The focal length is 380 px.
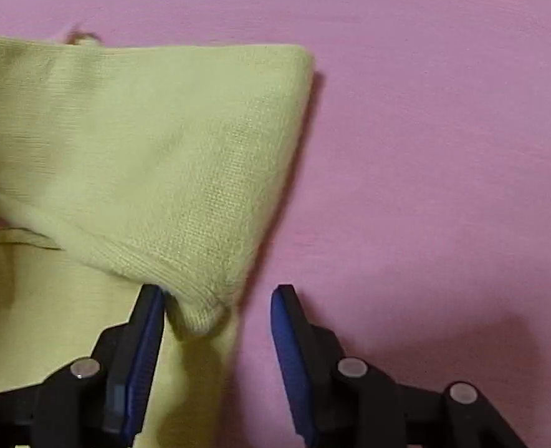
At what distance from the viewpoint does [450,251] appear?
130mm

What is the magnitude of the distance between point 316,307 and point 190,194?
0.06 metres

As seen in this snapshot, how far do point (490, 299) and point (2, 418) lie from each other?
5.94 inches

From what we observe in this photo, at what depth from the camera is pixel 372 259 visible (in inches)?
5.27

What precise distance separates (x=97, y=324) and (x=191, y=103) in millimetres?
97

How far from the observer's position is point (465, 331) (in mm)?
121

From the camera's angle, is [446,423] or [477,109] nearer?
[446,423]

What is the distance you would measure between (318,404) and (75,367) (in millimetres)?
55

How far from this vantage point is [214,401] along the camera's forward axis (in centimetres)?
12.2

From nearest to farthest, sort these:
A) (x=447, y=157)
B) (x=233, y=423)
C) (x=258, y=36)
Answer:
(x=233, y=423) → (x=447, y=157) → (x=258, y=36)

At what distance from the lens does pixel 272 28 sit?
0.17m

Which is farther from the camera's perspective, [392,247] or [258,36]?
[258,36]

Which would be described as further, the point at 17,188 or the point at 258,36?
the point at 258,36

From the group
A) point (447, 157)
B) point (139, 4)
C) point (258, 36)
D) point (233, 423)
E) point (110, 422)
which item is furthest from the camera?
point (139, 4)

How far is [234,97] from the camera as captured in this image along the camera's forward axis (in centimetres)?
14.6

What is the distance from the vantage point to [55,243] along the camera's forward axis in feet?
0.48

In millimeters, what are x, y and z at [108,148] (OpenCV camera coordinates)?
(-71, -32, 150)

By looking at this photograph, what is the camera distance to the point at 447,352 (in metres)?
0.12

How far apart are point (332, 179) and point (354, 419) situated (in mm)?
93

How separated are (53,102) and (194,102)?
6.9 cm

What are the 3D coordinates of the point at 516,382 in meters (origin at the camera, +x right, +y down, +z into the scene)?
(0.090, 0.058, 0.111)

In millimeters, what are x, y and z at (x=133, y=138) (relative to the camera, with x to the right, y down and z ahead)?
(-59, -35, 149)

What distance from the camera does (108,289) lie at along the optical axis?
5.45 inches
